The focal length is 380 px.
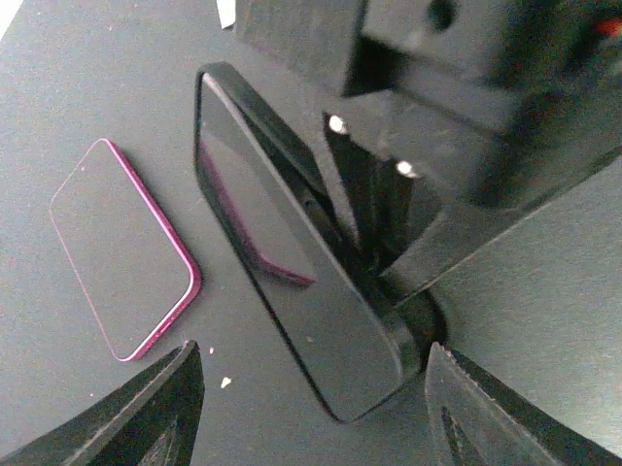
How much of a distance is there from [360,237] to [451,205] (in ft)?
0.142

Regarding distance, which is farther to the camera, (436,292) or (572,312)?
(436,292)

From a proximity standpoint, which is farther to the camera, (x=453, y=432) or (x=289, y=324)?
(x=289, y=324)

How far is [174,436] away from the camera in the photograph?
0.266 ft

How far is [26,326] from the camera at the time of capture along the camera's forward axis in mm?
268

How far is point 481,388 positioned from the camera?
0.225 feet

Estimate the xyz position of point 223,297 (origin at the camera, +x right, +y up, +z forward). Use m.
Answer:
(-0.046, -0.032, 0.198)

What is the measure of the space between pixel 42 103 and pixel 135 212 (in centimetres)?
20.0

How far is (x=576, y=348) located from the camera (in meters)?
0.127

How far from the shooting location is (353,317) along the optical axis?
4.62 inches

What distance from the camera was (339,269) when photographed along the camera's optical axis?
0.114 meters

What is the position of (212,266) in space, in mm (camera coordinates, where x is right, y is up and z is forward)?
(-54, -17, 206)

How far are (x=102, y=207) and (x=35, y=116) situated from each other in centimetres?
16.7

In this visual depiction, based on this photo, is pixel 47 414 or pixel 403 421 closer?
pixel 403 421

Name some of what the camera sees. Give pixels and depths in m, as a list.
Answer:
- held phone [122,252]: 0.231 m

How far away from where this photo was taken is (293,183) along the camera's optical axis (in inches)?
5.02

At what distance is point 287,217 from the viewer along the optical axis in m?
0.134

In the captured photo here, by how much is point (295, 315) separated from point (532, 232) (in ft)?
0.315
